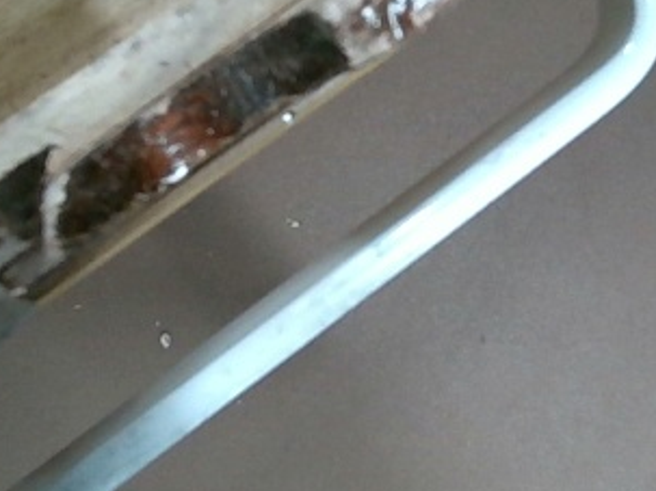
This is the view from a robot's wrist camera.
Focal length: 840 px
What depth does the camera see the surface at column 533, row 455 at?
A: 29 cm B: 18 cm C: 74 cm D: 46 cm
A
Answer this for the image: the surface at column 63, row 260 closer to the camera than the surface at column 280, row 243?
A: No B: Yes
B
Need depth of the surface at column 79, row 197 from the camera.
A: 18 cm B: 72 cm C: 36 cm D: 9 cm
D
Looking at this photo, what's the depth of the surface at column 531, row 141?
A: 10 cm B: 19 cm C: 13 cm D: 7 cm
C
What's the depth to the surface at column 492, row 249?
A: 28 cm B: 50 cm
A
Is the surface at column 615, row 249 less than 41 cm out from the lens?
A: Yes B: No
A
